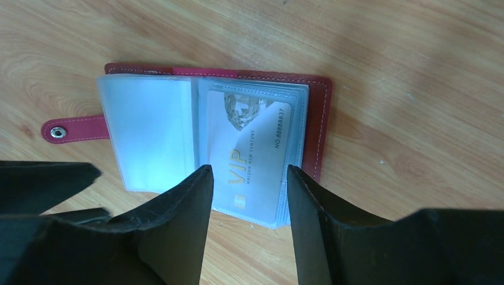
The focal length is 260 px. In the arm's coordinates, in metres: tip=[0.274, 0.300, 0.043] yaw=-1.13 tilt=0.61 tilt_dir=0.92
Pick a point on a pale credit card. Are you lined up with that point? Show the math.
Pale credit card: at (247, 119)
Going straight down, the gripper lands at: (247, 161)
Gap right in the image ≈ 0.000 m
Gap up in the image ≈ 0.029 m
Image right, in the arm's axes = (cos(yaw), sin(yaw)) = (cos(-1.13), sin(-1.13)) = (0.427, -0.904)
Image up, in the arm's axes = (-sin(yaw), cos(yaw)) = (0.904, 0.427)
Move = gap right * image right + gap up * image up = 0.000 * (0.427, -0.904) + 0.029 * (0.904, 0.427) = (0.026, 0.012) m
New position = tip + move = (0.274, 0.300) + (0.026, 0.012) = (0.300, 0.312) m
Length of the move = sqrt(0.026^2 + 0.012^2) = 0.029 m
Lined up (within 0.02 m)? 0.029 >= 0.02, so no
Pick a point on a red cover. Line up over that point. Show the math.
Red cover: at (84, 127)
Going straight down, the gripper lands at: (247, 161)
Gap right in the image ≈ -0.137 m
Gap up in the image ≈ 0.013 m
Image right, in the arm's axes = (cos(yaw), sin(yaw)) = (cos(-1.13), sin(-1.13)) = (0.427, -0.904)
Image up, in the arm's axes = (-sin(yaw), cos(yaw)) = (0.904, 0.427)
Move = gap right * image right + gap up * image up = -0.137 * (0.427, -0.904) + 0.013 * (0.904, 0.427) = (-0.047, 0.129) m
New position = tip + move = (0.274, 0.300) + (-0.047, 0.129) = (0.227, 0.429) m
Length of the move = sqrt((-0.047)^2 + 0.129^2) = 0.137 m
Lined up already (within 0.02 m)? 0.137 >= 0.02, so no
